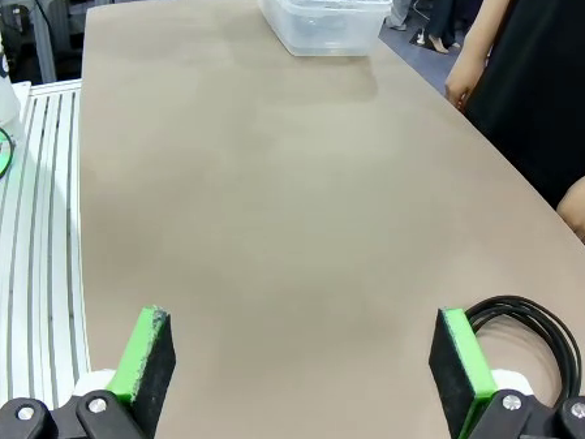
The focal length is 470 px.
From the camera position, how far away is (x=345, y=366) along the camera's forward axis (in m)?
0.404

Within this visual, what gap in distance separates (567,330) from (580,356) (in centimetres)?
3.3

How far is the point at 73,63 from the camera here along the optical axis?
2171mm

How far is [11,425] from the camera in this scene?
78 millimetres

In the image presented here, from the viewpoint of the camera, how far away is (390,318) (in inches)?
17.55

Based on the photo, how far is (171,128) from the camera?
0.629 m

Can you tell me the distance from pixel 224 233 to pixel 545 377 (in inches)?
14.47

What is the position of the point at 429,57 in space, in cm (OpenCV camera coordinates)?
(95.2, -111.2, 304.0)

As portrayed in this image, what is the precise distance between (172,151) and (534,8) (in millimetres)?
629

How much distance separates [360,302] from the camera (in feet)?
1.497

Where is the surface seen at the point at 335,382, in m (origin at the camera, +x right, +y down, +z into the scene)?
(0.038, 0.142, 0.393)

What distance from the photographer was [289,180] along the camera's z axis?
0.575 meters

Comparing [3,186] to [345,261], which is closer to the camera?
[345,261]

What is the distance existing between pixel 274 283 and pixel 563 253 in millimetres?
372

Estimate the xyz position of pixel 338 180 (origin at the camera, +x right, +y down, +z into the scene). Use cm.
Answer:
(5.7, -4.9, 58.5)

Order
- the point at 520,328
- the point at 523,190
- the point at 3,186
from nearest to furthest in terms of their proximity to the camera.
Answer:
the point at 520,328
the point at 523,190
the point at 3,186

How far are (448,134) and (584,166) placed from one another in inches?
9.42

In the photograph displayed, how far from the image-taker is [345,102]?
72.5 cm

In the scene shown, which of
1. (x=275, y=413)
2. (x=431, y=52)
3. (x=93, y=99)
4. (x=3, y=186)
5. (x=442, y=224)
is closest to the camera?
(x=275, y=413)

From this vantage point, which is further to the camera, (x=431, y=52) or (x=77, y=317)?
(x=431, y=52)

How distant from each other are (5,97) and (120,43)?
267mm

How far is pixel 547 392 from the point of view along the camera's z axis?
0.395 meters

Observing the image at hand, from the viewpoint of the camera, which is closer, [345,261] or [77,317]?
[345,261]
